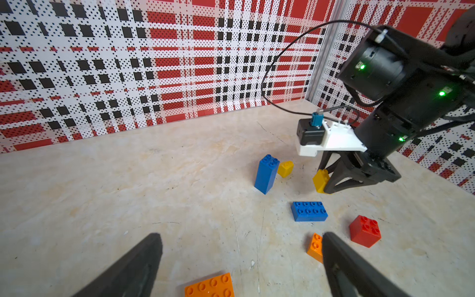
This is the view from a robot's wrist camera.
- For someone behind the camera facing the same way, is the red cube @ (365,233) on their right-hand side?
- yes
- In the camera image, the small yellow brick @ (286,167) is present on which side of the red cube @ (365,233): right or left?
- left
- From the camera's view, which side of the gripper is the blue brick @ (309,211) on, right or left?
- right
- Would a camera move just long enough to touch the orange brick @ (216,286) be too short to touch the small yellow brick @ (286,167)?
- yes
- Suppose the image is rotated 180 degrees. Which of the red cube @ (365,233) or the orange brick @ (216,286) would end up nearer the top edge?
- the orange brick
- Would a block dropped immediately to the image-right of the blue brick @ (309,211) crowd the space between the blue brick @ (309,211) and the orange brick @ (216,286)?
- no
